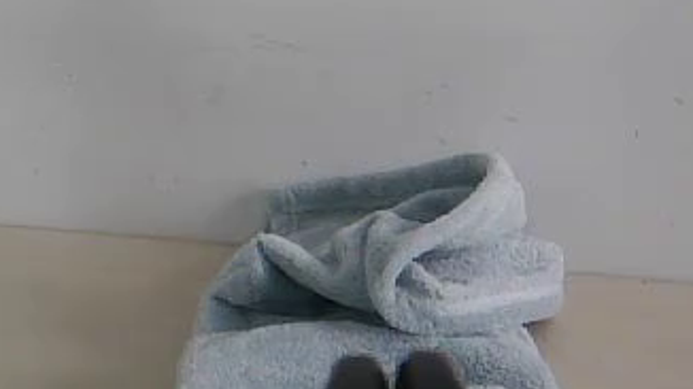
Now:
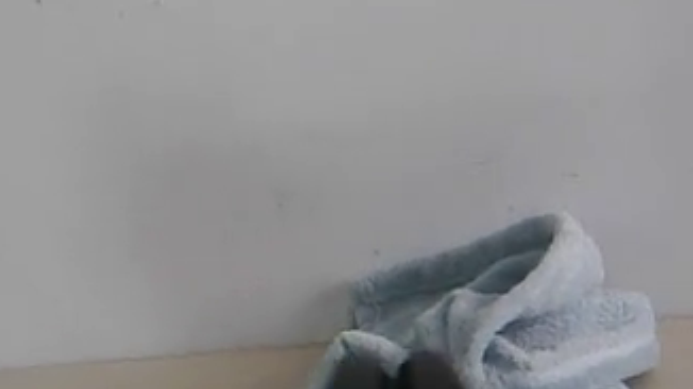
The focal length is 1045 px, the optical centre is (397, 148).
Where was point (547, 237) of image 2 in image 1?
[477, 175]
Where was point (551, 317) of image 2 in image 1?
[467, 253]
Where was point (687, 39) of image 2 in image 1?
[646, 4]
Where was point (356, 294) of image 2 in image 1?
[275, 201]
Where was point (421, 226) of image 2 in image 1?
[353, 144]
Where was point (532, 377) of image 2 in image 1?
[440, 306]
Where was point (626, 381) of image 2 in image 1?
[527, 324]
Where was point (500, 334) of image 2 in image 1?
[416, 261]
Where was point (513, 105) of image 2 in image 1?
[464, 39]
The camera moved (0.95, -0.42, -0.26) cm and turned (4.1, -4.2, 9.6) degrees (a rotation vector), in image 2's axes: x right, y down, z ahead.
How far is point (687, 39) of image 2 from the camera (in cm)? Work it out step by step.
In image 1: (646, 4)
Lens distortion: small
Without the rotation = (646, 4) rotated by (-4.1, 4.2, -9.6) degrees = (704, 31)
Parallax in x = 704 - 687 = 17 px
Pixels from centre = 704 - 397 = 307 px
Depth = (focal length × move right - pixels from centre × move ahead) / parallax = (1045 × 0.95 - 307 × (-0.26)) / 17 = (992.75 - (-79.82)) / 17 = 1072.57 / 17 = 63.1 cm
